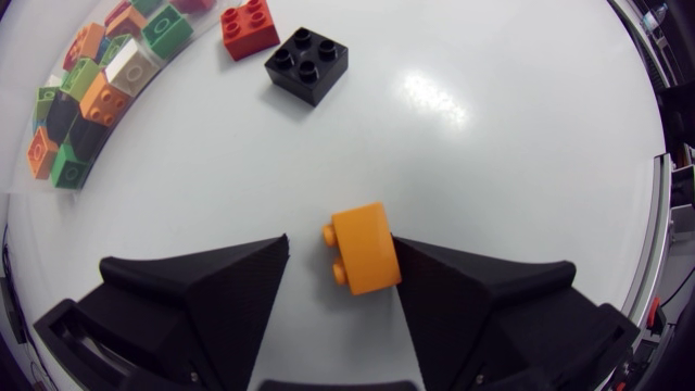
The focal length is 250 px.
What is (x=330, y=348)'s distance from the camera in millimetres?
106

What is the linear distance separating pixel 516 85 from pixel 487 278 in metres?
0.149

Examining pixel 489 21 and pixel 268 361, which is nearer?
pixel 268 361

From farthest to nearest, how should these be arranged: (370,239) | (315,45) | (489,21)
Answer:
(489,21) → (315,45) → (370,239)

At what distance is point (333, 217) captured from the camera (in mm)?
88

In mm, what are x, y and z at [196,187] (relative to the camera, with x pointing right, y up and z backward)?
(-79, -6, -122)

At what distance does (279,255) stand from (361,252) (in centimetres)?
3.4

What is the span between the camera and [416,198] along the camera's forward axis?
0.387 ft

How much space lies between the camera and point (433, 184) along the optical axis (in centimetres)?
11.9

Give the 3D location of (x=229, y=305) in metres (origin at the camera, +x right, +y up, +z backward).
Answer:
(-0.029, -0.035, -0.056)

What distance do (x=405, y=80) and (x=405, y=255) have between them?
9.5 centimetres

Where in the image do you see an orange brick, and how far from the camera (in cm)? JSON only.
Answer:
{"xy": [364, 249], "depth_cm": 8.7}

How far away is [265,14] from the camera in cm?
11.5

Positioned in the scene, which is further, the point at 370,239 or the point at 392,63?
the point at 392,63

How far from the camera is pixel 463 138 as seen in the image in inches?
4.81

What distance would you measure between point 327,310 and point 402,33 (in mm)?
167

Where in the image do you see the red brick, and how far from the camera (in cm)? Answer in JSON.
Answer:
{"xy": [250, 26], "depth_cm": 11.8}

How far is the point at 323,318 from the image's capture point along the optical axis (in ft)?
0.359

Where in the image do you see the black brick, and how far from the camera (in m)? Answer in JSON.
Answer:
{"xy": [307, 63], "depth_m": 0.109}

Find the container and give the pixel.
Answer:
[102,102]

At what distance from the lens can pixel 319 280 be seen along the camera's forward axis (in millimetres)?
113
